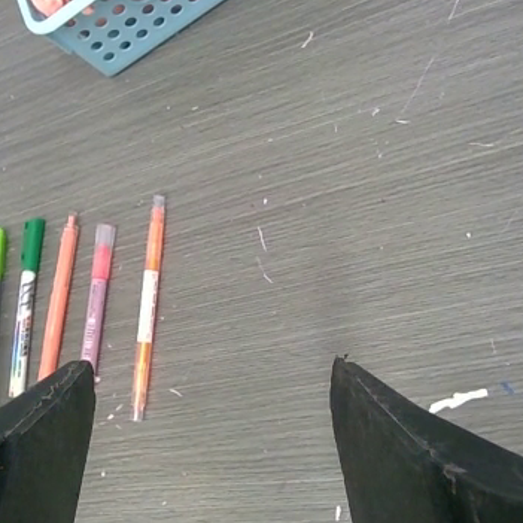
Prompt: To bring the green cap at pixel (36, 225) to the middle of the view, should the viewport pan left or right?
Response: left

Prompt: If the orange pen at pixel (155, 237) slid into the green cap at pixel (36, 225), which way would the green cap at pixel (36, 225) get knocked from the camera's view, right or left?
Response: left

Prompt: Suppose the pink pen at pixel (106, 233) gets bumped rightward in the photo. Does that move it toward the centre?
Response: yes

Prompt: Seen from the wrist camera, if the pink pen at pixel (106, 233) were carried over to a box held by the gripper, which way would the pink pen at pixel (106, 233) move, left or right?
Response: right

